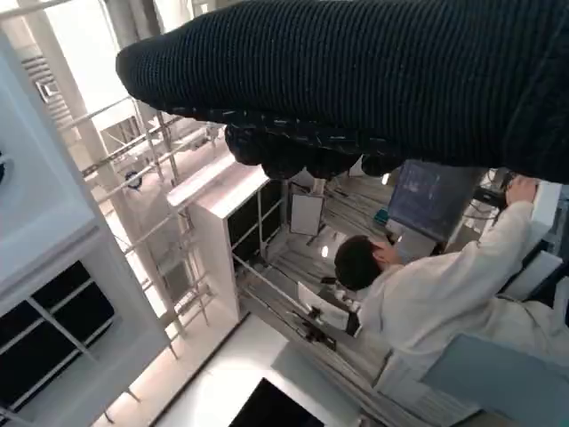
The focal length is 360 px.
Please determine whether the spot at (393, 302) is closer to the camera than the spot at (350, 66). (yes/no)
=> No
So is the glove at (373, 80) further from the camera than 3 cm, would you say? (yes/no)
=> Yes
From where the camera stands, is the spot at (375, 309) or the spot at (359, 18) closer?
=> In this photo, of the spot at (375, 309) and the spot at (359, 18), the one closer to the camera is the spot at (359, 18).
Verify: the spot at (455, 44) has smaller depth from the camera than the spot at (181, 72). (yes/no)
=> Yes
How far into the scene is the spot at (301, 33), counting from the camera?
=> From the lens, the spot at (301, 33) is about 6.4 cm away.
